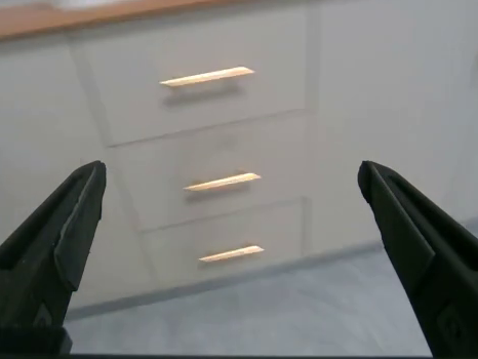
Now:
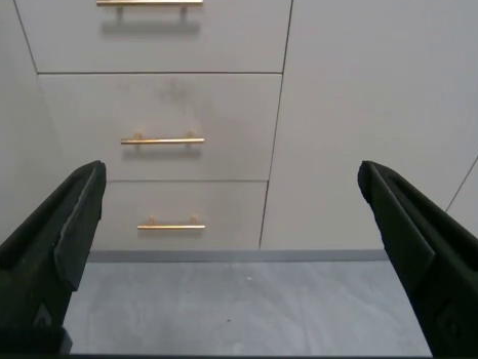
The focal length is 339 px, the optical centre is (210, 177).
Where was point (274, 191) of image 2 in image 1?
[311, 203]
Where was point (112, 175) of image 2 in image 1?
[176, 219]
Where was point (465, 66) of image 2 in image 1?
[444, 76]
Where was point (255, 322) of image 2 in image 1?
[318, 321]
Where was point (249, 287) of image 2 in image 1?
[303, 292]
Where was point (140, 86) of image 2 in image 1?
[197, 142]
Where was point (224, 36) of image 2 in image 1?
[262, 90]
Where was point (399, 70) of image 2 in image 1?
[397, 88]
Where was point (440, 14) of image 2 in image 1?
[420, 44]
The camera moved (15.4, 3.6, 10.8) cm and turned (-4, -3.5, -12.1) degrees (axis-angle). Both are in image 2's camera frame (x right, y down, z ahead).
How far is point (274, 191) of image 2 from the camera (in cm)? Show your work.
Match in image 1: (311, 203)
Lens distortion: small
Corrected for the turn = (311, 203) rotated by (4, 3.5, 12.1) degrees = (328, 203)
Parallax in x = 328 - 274 = 54 px
Pixels from centre = 328 - 210 = 118 px
Depth = (focal length * move right - pixels from centre * move ahead) / parallax = (339 * 15.4 - 118 * 10.8) / 54 = (5220.6 - 1274.4) / 54 = 3946.2 / 54 = 73.1 cm
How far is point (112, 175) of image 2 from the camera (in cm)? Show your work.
Match in image 1: (176, 219)
Lens distortion: small
Corrected for the turn = (176, 219) rotated by (4, 3.5, 12.1) degrees = (191, 189)
Parallax in x = 191 - 112 = 79 px
Pixels from centre = 191 - 210 = -19 px
Depth = (focal length * move right - pixels from centre * move ahead) / parallax = (339 * 15.4 - (-19) * 10.8) / 79 = (5220.6 - (-205.2)) / 79 = 5425.8 / 79 = 68.7 cm
